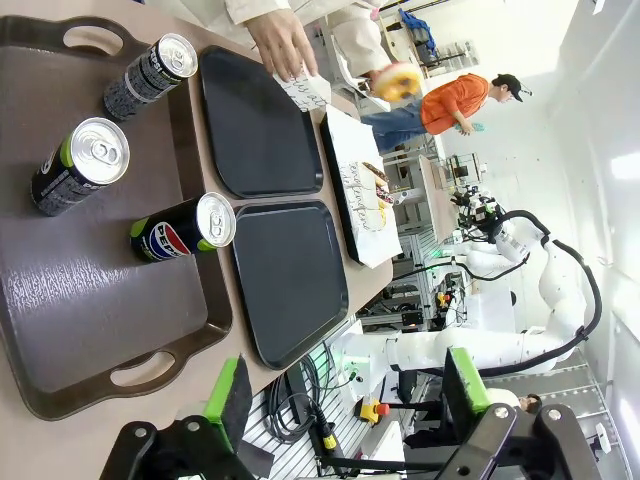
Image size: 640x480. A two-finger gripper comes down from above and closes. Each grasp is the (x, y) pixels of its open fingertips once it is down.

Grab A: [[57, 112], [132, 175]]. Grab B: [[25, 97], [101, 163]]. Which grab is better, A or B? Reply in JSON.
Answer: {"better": "A", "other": "finger_hits_object"}

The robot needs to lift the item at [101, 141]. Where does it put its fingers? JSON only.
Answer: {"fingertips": [[60, 126], [109, 199]]}

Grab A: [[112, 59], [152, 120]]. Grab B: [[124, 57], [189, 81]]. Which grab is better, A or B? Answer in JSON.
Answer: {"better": "B", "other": "misses"}

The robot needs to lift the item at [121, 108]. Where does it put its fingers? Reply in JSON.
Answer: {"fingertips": [[140, 41], [178, 95]]}

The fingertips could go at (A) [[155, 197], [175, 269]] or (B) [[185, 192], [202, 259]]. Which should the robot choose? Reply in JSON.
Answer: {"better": "B", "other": "slips"}

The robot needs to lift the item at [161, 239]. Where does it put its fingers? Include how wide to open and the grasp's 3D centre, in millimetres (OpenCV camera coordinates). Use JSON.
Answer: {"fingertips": [[185, 189], [205, 261]], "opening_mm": 72, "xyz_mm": [-120, -18, 338]}

